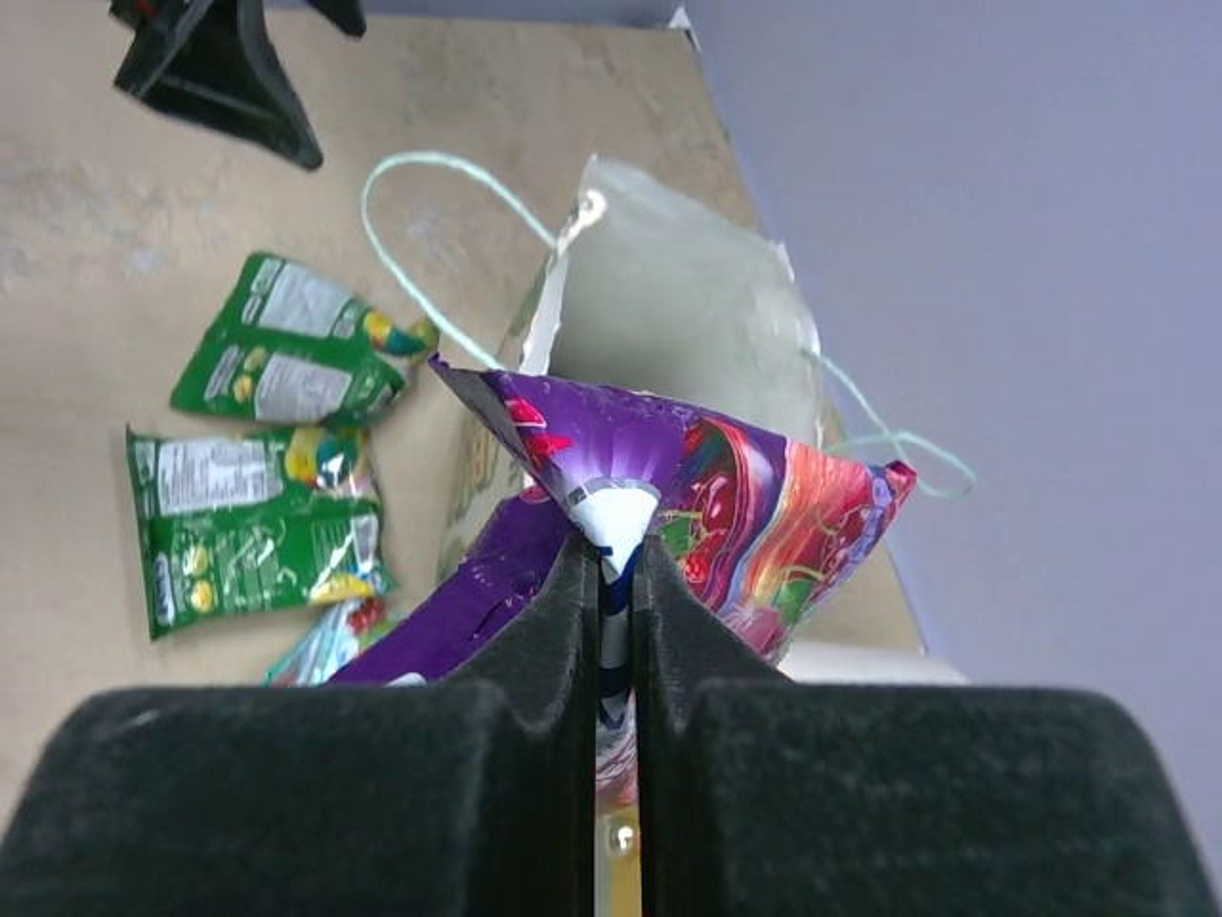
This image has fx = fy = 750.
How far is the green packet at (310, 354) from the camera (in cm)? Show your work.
Real span ≈ 11.2 cm
Opposite edges: (280, 423), (341, 285)
Span in pixels = √((341 - 280)² + (423 - 285)²) = 151 px
Depth = focal length × real span / span in pixels = 750 × 11.2 / 151 = 55.6 cm
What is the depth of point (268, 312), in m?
0.54
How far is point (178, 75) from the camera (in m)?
0.31
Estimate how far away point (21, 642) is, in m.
0.45
